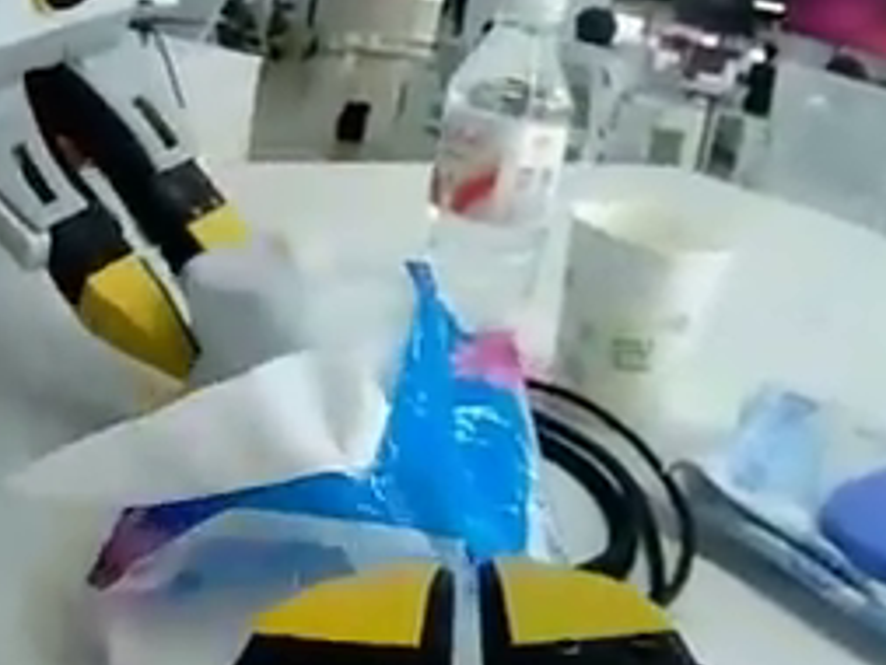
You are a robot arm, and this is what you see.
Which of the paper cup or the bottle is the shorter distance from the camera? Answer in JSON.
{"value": "paper cup"}

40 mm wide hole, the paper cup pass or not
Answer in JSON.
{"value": false}

